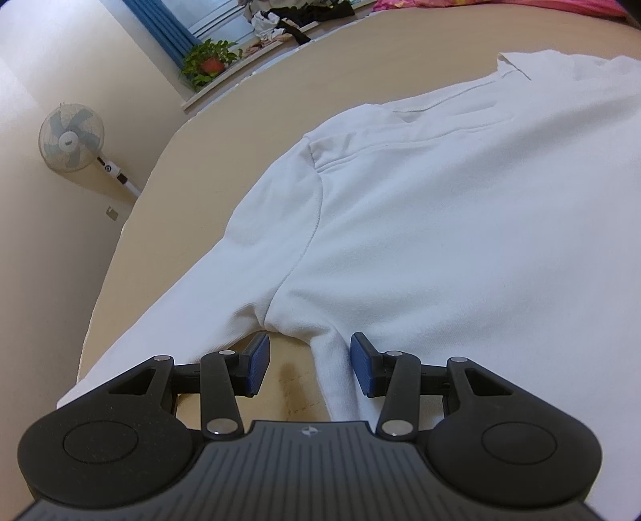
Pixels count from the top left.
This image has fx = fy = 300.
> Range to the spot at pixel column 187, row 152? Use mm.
Close to 733mm.
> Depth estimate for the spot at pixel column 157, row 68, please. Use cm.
It's roughly 141.7cm from the lens.
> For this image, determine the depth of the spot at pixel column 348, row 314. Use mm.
I'd estimate 167mm.
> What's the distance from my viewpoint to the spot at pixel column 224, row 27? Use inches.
Somewhere near 68.5in.
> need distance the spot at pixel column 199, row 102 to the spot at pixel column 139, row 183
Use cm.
Close to 71.0cm.
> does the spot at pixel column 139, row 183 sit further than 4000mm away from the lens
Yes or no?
No.
